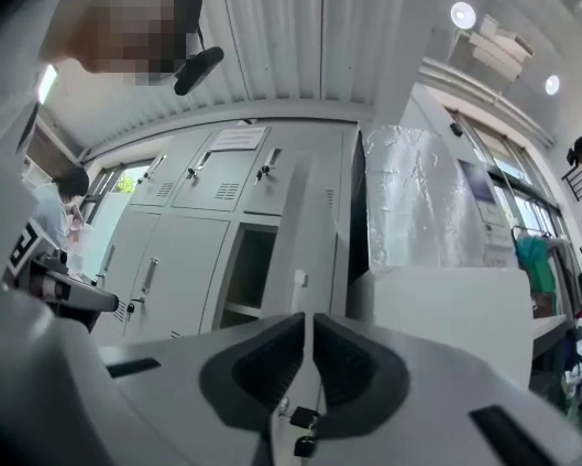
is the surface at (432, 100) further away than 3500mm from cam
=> no
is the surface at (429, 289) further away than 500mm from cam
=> no
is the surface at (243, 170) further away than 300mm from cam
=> yes
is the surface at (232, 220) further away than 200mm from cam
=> yes
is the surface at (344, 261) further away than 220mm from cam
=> yes
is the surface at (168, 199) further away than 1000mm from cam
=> no
